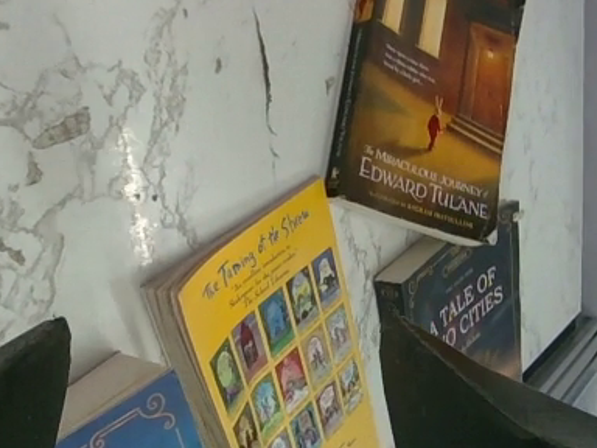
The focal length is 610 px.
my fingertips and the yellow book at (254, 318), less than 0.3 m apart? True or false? True
